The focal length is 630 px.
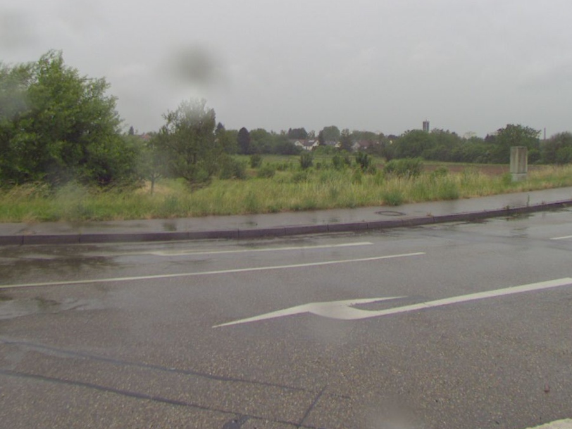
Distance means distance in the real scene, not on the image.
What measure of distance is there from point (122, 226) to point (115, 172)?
909 cm

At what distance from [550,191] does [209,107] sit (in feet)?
101

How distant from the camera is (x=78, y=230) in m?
11.2

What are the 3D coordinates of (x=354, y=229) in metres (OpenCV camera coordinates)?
(1.40, 0.28, 13.36)

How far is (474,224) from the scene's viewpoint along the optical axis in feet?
46.0

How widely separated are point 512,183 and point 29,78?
1795 cm

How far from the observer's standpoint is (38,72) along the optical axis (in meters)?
22.7

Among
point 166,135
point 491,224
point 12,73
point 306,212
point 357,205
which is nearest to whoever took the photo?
point 491,224

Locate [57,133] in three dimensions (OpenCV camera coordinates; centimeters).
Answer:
(-776, -262, 2051)

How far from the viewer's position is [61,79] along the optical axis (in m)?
24.4

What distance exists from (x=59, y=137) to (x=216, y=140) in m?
27.0

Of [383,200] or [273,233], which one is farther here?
[383,200]

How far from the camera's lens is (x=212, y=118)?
50694 mm

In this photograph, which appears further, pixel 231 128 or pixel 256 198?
pixel 231 128

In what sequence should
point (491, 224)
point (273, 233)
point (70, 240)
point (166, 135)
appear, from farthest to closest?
point (166, 135) → point (491, 224) → point (273, 233) → point (70, 240)

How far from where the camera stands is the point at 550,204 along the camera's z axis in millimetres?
18086

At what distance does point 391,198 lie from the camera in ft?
55.2

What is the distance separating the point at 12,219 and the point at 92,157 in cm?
842

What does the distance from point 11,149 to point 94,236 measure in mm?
10045

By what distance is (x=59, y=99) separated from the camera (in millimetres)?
21674

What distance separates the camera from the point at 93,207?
13849 mm

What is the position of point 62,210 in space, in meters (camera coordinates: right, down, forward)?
(-4.95, -0.08, 13.54)

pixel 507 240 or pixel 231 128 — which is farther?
pixel 231 128
